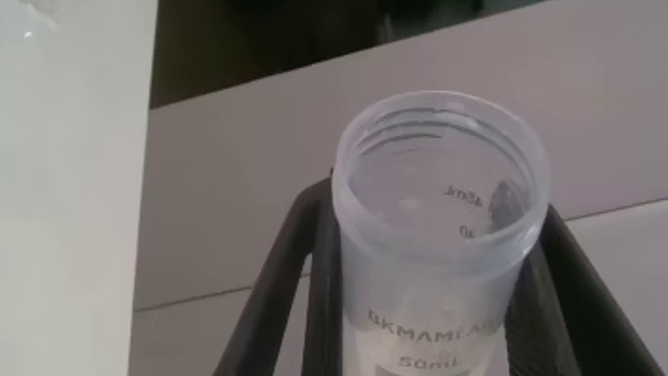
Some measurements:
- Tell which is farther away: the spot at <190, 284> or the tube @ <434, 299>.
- the spot at <190, 284>
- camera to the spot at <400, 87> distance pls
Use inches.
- 46.6 in
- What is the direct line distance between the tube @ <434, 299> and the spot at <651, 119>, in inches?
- 44.4 in
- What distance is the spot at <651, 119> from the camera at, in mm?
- 1075 mm
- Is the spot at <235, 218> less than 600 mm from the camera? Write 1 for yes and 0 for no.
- 0
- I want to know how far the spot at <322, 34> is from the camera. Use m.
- 3.390 m
